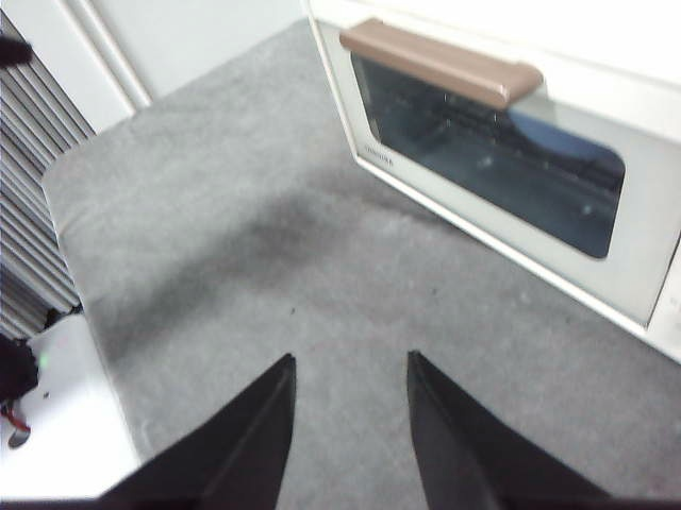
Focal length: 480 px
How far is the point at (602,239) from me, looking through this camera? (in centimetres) ~28.5 centimetres
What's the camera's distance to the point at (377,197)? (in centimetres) ~48.4 centimetres
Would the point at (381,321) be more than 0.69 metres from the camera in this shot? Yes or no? No
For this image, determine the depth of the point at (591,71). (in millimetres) ~222 millimetres
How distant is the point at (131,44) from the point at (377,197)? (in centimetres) ~86.7 centimetres
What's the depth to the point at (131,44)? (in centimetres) ~106.0 centimetres
